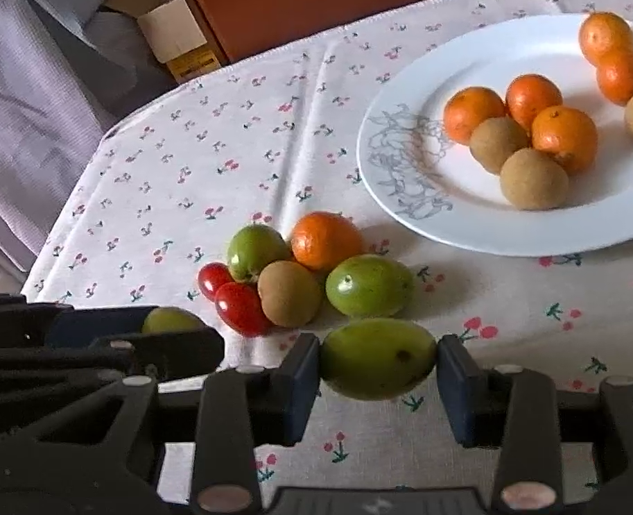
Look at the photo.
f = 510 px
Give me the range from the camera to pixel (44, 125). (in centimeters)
Roughly 60.4 cm from the viewpoint.

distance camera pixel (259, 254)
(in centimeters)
24.6 cm.

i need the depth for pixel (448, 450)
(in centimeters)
Close to 16.8 cm.

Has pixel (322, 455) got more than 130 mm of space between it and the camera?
yes

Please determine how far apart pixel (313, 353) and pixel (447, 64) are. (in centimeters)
About 24.6 cm apart.

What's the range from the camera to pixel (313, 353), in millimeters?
About 131 mm.

